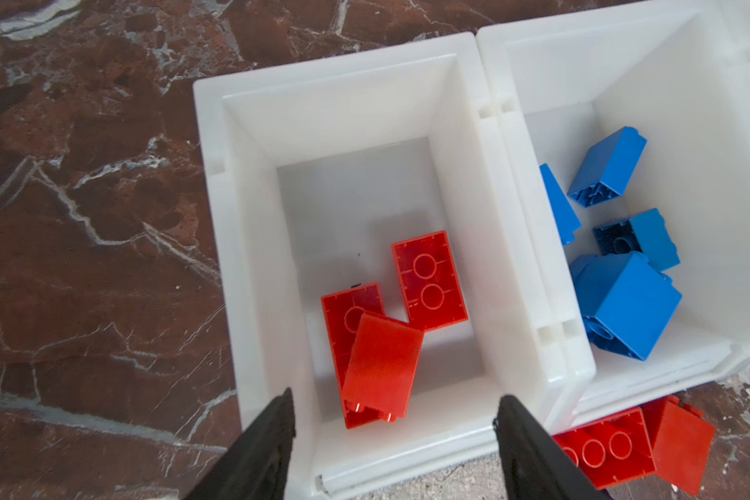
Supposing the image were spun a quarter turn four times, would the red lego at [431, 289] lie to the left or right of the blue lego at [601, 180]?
left
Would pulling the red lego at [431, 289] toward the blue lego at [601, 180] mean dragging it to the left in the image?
no
